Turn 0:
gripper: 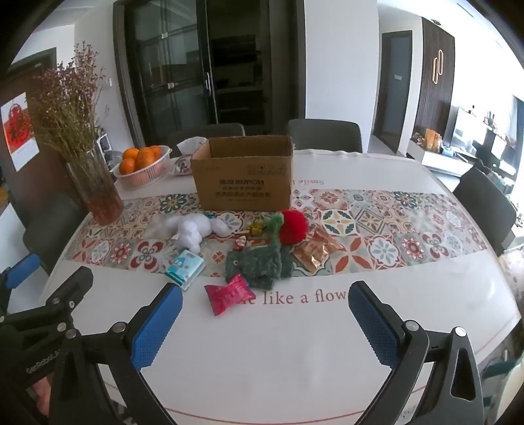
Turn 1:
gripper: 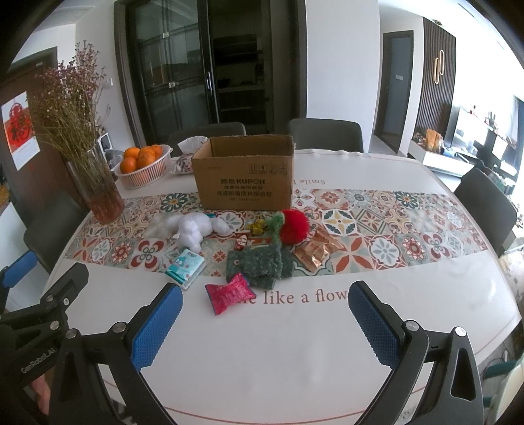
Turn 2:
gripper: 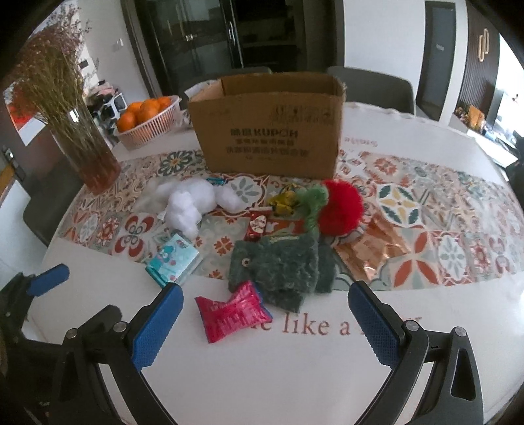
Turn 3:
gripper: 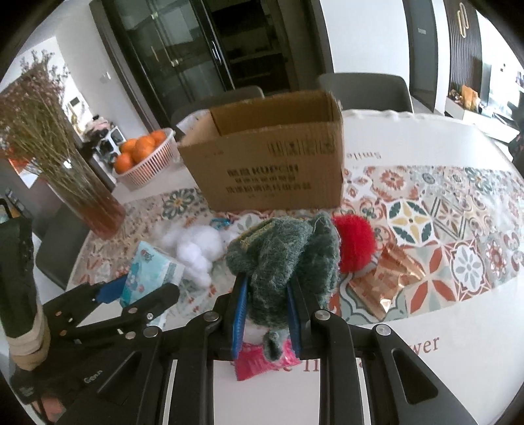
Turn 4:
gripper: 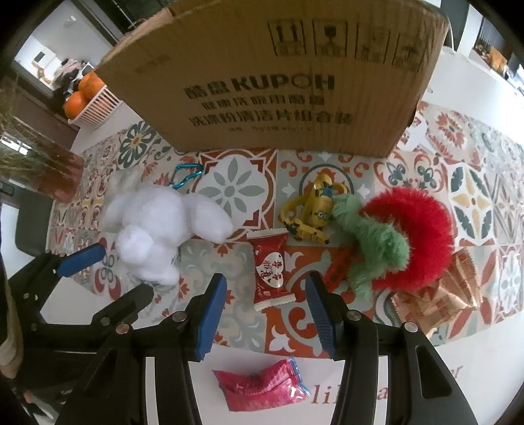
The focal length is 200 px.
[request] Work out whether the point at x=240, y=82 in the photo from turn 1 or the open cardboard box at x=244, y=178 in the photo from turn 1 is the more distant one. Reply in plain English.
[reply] Of the point at x=240, y=82 in the photo from turn 1 and the open cardboard box at x=244, y=178 in the photo from turn 1, the more distant from the viewpoint is the point at x=240, y=82 in the photo from turn 1.
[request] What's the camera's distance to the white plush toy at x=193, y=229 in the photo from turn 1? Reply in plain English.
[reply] From where the picture was taken, the white plush toy at x=193, y=229 in the photo from turn 1 is about 0.396 meters away.
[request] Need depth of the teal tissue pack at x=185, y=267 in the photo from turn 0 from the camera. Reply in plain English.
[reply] The distance between the lens and the teal tissue pack at x=185, y=267 in the photo from turn 0 is 0.362 meters.
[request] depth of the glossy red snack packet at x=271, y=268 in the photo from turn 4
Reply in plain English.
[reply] Relative to the camera, the glossy red snack packet at x=271, y=268 in the photo from turn 4 sits at a depth of 0.151 meters.
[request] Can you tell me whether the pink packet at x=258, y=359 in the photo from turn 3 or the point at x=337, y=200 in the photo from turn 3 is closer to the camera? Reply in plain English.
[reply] Weighing the pink packet at x=258, y=359 in the photo from turn 3 against the point at x=337, y=200 in the photo from turn 3 for camera distance, the nearer is the pink packet at x=258, y=359 in the photo from turn 3.
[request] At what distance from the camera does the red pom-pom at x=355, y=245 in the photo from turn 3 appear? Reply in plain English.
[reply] The z-distance from the camera to the red pom-pom at x=355, y=245 in the photo from turn 3 is 0.211 meters.
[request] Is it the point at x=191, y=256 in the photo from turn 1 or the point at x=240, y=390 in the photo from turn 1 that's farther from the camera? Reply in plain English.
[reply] Of the point at x=191, y=256 in the photo from turn 1 and the point at x=240, y=390 in the photo from turn 1, the more remote from the camera is the point at x=191, y=256 in the photo from turn 1.
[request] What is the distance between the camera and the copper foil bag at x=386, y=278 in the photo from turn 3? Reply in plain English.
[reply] The camera is separated from the copper foil bag at x=386, y=278 in the photo from turn 3 by 0.201 meters.
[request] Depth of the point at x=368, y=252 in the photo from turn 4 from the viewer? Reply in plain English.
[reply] The z-distance from the camera to the point at x=368, y=252 in the photo from turn 4 is 0.112 meters.
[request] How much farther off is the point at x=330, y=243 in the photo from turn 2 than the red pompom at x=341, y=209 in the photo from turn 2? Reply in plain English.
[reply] The camera's distance to the point at x=330, y=243 in the photo from turn 2 is greater than its distance to the red pompom at x=341, y=209 in the photo from turn 2 by 0.038 meters.
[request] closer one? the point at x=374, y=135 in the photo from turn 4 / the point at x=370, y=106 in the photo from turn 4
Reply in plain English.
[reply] Of the point at x=374, y=135 in the photo from turn 4 and the point at x=370, y=106 in the photo from turn 4, the camera is closer to the point at x=370, y=106 in the photo from turn 4.
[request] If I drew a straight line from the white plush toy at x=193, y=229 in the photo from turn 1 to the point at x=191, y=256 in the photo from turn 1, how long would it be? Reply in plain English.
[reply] In the real scene, the white plush toy at x=193, y=229 in the photo from turn 1 and the point at x=191, y=256 in the photo from turn 1 are separated by 0.056 meters, point to point.
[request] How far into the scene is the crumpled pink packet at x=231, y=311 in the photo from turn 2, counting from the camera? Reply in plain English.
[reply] The distance from the camera to the crumpled pink packet at x=231, y=311 in the photo from turn 2 is 0.199 meters.
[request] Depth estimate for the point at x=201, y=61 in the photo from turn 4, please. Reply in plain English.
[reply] The depth at the point at x=201, y=61 in the photo from turn 4 is 0.086 meters.
